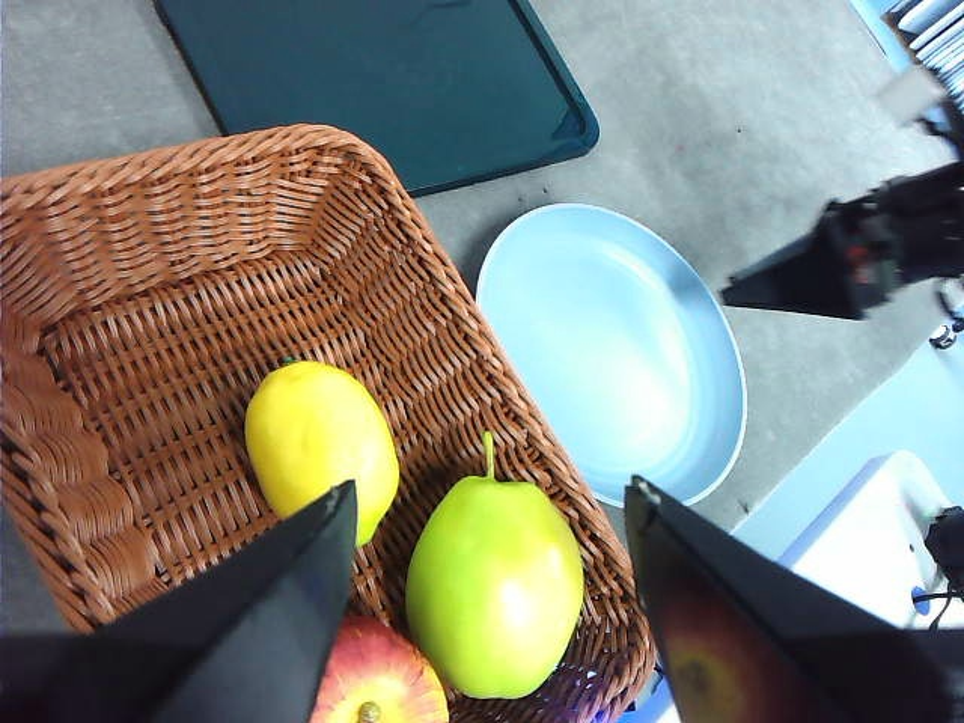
jaw tips to the lemon at (321,440) forward along the gripper's pointing direction	123 mm
the flat dark tray at (375,83) z distance from camera	428 mm
the flat dark tray at (375,83) left/right from fingers	Left 73 mm
EE-frame delta to the larger green fruit at (494,588)	Right 1 mm, down 100 mm, forward 100 mm
Vertical end effector aim correction toward the red-yellow apple at (375,678) (wrist cam)	Down
